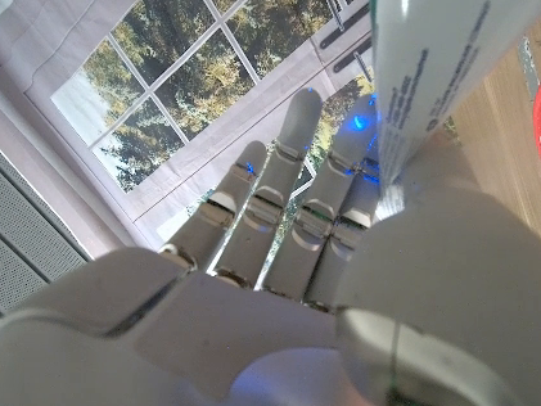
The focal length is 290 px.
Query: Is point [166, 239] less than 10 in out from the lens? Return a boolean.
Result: false
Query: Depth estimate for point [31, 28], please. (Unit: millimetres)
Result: 639 mm
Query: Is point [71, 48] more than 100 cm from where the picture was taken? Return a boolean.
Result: false
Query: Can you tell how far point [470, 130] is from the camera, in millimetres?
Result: 488 mm
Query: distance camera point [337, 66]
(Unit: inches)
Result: 22 in
